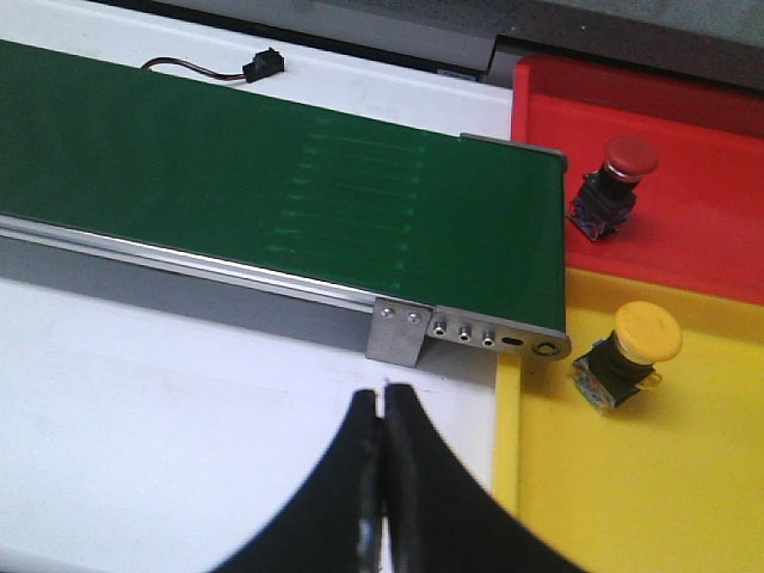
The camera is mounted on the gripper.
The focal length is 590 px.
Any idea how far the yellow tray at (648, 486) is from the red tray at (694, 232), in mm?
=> Roughly 227 millimetres
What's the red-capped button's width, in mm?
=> Roughly 35 millimetres
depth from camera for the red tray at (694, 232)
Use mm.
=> Roughly 482 millimetres
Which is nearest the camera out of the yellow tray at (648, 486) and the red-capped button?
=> The yellow tray
